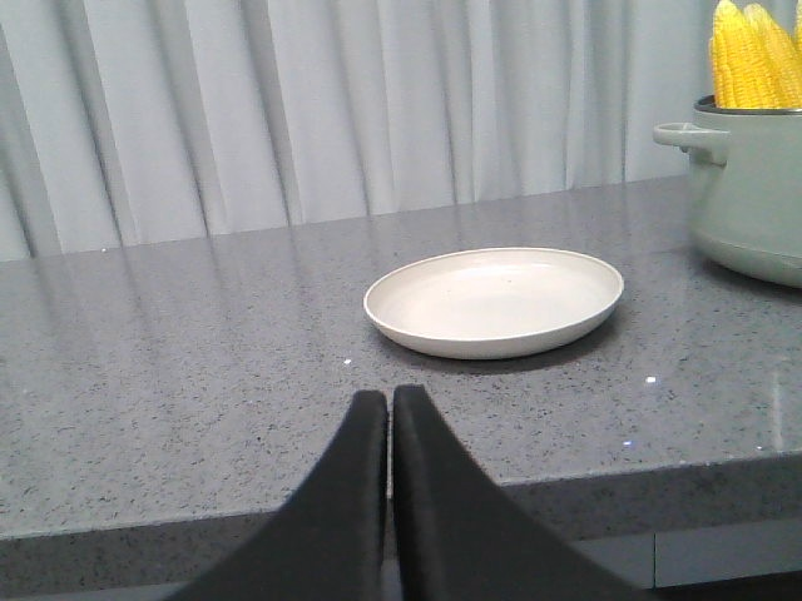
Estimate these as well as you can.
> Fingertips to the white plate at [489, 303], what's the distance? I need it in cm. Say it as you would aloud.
Forty centimetres
